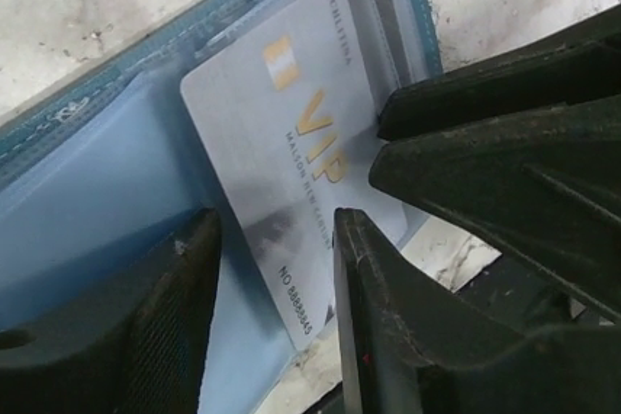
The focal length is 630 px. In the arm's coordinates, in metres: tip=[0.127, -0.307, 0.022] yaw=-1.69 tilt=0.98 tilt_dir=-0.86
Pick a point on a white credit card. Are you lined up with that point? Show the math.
White credit card: pixel (279, 103)
Where the gripper would land if lowered straight down: (257, 213)
Gap right in the image: about 0.007 m
Gap up in the image: about 0.026 m
Image right, in the arm's axes = (cos(yaw), sin(yaw)) = (cos(-1.69), sin(-1.69)) = (-0.119, -0.993)
Image up, in the arm's axes = (-sin(yaw), cos(yaw)) = (0.993, -0.119)
Move = gap right * image right + gap up * image up = 0.007 * (-0.119, -0.993) + 0.026 * (0.993, -0.119) = (0.025, -0.010) m
Target = tip + move = (0.127, -0.307) + (0.025, -0.010) = (0.152, -0.317) m
Length of the move = sqrt(0.025^2 + (-0.010)^2) = 0.027 m
Lined up (within 0.02 m)? 0.027 >= 0.02, so no
